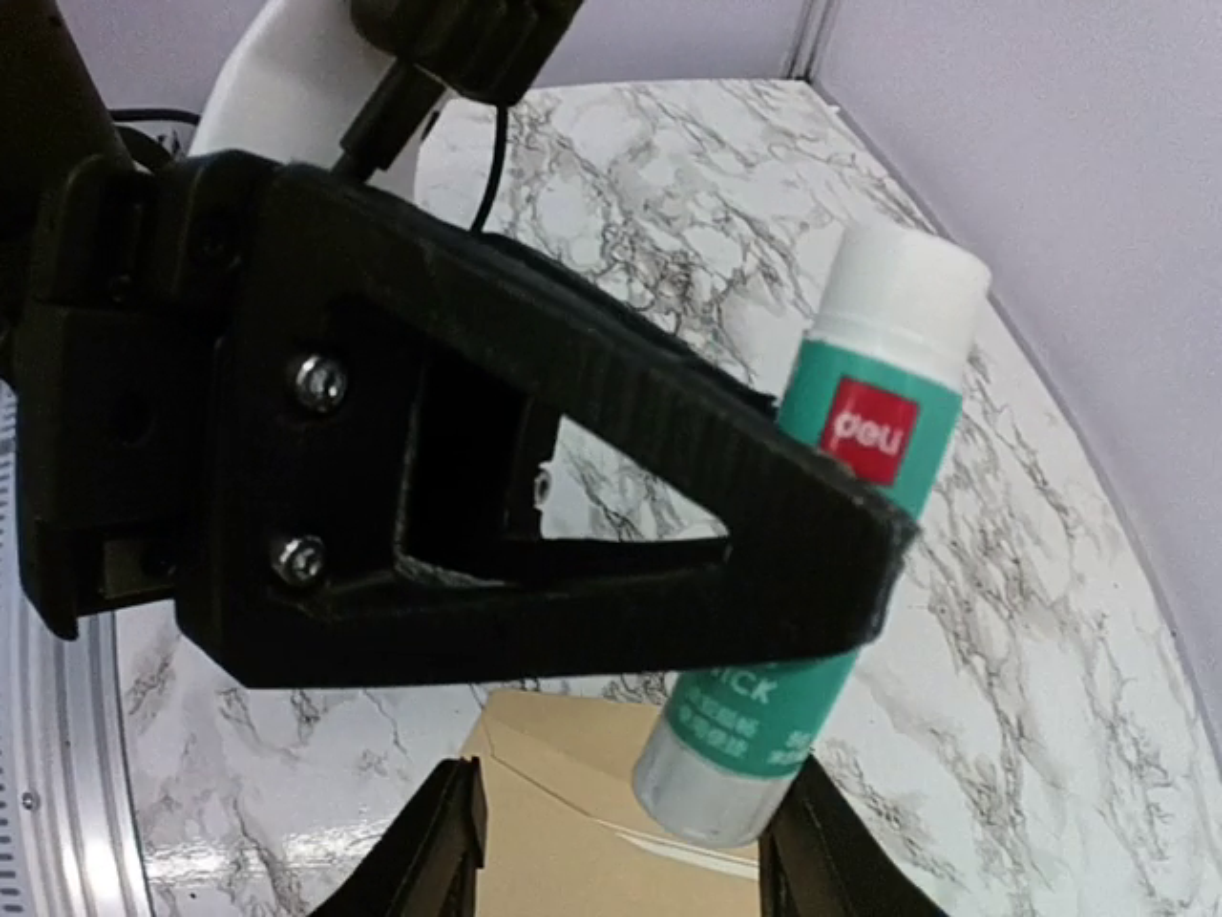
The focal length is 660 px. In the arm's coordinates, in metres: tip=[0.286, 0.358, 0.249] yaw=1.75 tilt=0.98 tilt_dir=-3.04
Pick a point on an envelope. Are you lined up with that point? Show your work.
Envelope: at (575, 845)
Going straight down, the gripper lands at: (602, 789)
Error right in the image: about 0.015 m (as if seen from straight overhead; perspective puts the point's pixel left of the landing spot)
Error up in the image: about -0.025 m
Image right, in the arm's axes = (cos(yaw), sin(yaw)) = (cos(1.75), sin(1.75)) = (-0.178, 0.984)
Image up, in the arm's axes = (-sin(yaw), cos(yaw)) = (-0.984, -0.178)
Move = error right * image right + error up * image up = 0.015 * (-0.178, 0.984) + (-0.025) * (-0.984, -0.178) = (0.022, 0.019) m
New position = tip + move = (0.286, 0.358) + (0.022, 0.019) = (0.308, 0.377) m
Length of the move = sqrt(0.022^2 + 0.019^2) = 0.029 m
Lined up (within 0.02 m)? 0.029 >= 0.02, so no
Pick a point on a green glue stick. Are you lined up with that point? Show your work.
Green glue stick: at (871, 396)
Going straight down, the gripper lands at: (602, 789)
Error right in the image: about 0.019 m
Error up in the image: about 0.033 m
Image right, in the arm's axes = (cos(yaw), sin(yaw)) = (cos(1.75), sin(1.75)) = (-0.178, 0.984)
Image up, in the arm's axes = (-sin(yaw), cos(yaw)) = (-0.984, -0.178)
Move = error right * image right + error up * image up = 0.019 * (-0.178, 0.984) + 0.033 * (-0.984, -0.178) = (-0.036, 0.013) m
New position = tip + move = (0.286, 0.358) + (-0.036, 0.013) = (0.250, 0.371) m
Length of the move = sqrt((-0.036)^2 + 0.013^2) = 0.038 m
Lined up (within 0.02 m)? 0.038 >= 0.02, so no
